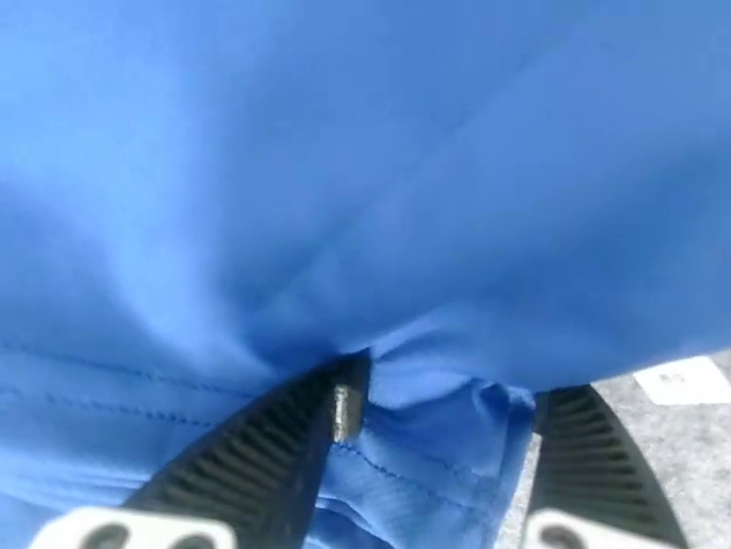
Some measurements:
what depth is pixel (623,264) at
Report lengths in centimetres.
I'd say 10.0 cm.
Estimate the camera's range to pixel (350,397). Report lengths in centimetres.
Looks like 11.6 cm.
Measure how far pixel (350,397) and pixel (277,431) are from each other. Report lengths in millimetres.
Just about 22 mm.
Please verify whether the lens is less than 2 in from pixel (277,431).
No.
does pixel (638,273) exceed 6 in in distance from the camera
No.
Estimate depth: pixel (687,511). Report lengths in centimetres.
Roughly 13.4 cm.
